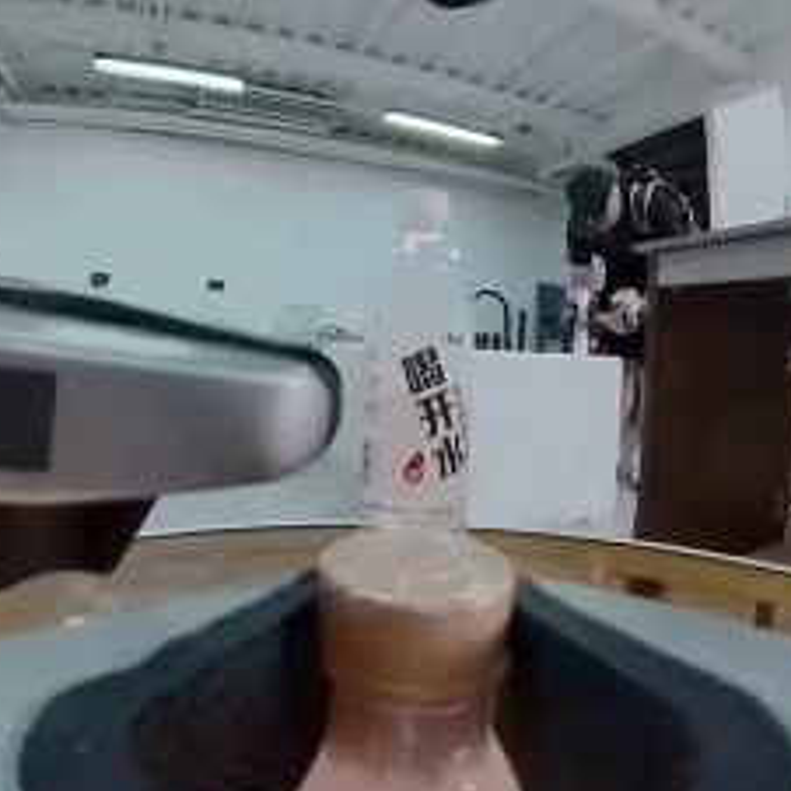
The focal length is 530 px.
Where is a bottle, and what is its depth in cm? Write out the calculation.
Location: (418, 323)
Edges: (370, 358), (464, 361)
Apparent span = sqrt((464 - 370)**2 + (361 - 358)**2) = 94 px
Actual span ~ 5.1 cm
Distance from the camera = focal length * actual span / apparent span = 530 * 5.1 / 94 = 28.8 cm
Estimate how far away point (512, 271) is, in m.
6.06
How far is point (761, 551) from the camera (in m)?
0.88
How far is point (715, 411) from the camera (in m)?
0.82
